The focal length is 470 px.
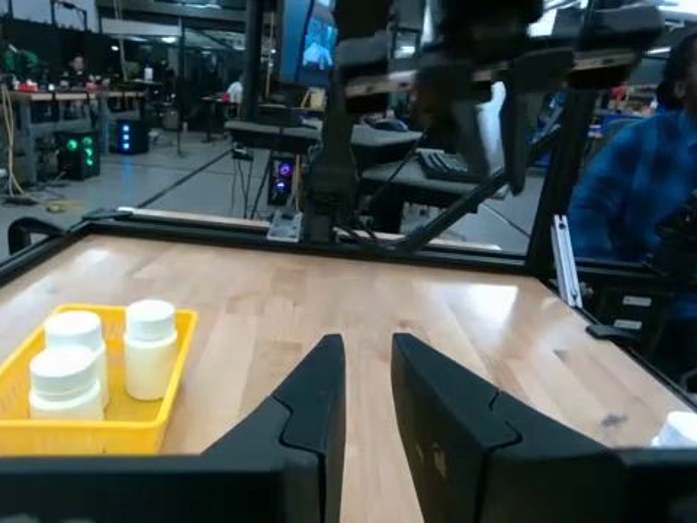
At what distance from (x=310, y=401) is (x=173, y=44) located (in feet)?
15.335

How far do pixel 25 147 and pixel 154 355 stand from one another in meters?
3.874

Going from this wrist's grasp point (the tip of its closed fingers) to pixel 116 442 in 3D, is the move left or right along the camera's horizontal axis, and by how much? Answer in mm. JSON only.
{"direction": "left", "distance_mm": 134}

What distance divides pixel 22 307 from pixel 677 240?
0.979 metres

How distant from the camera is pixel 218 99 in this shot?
4221 mm

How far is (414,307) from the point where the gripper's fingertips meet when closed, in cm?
51.5

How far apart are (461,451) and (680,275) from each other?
945mm

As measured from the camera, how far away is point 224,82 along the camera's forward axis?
419.2 cm

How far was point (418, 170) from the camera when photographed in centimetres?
135.2

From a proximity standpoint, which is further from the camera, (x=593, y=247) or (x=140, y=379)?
(x=593, y=247)

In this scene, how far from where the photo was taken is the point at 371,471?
0.328 metres

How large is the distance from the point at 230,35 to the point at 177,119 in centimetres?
87.2

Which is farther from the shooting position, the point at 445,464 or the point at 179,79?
the point at 179,79

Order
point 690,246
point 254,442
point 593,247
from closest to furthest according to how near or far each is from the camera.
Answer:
point 254,442 → point 690,246 → point 593,247

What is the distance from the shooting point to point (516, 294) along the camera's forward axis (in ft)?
2.325

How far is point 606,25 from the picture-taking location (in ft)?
0.887

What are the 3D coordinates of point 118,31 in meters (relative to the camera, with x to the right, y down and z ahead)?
(-1.981, -1.980, 3.919)

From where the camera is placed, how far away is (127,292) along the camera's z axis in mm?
544

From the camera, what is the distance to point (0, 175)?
10.495 feet

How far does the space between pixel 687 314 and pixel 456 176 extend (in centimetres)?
61.5

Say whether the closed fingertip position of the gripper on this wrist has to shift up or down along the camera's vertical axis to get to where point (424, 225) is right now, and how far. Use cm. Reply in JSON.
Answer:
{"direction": "up", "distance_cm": 7.9}

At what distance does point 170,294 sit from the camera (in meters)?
0.556

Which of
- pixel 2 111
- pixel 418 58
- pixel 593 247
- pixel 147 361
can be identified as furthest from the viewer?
pixel 2 111

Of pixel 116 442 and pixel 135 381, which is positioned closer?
pixel 116 442

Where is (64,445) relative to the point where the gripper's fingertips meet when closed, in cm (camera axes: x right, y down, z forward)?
(-16.2, 8.3, 14.1)

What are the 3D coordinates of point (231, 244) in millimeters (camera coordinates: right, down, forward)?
(-189, -27, 749)

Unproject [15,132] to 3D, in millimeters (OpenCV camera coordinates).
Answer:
(-2509, -968, 3372)
